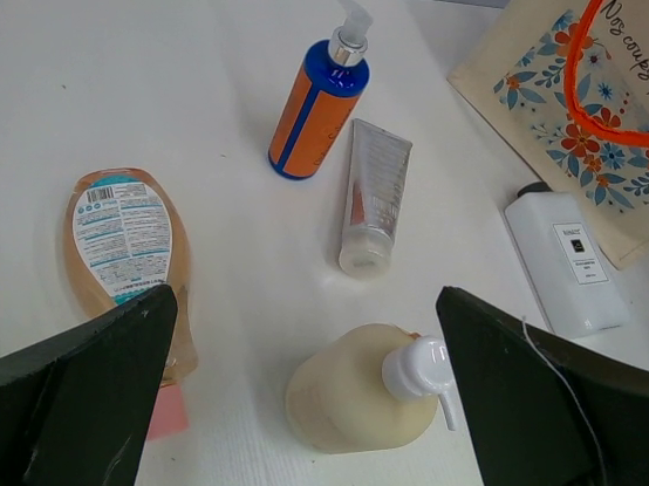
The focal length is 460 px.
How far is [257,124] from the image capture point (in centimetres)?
48.1

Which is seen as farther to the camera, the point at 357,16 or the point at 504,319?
the point at 357,16

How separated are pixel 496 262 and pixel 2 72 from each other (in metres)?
0.529

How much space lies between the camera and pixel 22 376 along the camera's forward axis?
74mm

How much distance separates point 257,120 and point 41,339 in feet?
0.947

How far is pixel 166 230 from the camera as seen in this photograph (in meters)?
0.346

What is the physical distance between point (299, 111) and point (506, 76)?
0.344m

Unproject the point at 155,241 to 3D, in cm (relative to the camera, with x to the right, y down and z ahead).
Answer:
(-12.6, -0.1, 33.6)

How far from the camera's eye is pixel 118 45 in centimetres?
46.3

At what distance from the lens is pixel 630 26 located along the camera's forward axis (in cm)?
44.7

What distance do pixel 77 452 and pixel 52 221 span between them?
0.334m

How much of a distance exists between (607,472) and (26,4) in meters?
0.579

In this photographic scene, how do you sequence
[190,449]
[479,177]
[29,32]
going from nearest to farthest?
[190,449] < [29,32] < [479,177]

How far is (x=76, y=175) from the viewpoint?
38.9 centimetres

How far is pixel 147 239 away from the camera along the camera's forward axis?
1.096 feet

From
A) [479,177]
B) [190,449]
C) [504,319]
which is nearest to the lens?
[504,319]

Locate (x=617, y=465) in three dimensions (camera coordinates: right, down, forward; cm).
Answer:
(4.2, 3.2, 6.6)

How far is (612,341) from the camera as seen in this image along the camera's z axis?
52.3 cm

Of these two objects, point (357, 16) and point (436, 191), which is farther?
point (436, 191)

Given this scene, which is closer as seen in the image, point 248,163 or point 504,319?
point 504,319

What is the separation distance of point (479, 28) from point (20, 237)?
693 mm

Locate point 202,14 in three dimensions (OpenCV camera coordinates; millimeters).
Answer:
(-143, -266, 523)

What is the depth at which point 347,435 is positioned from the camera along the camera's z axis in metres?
0.276
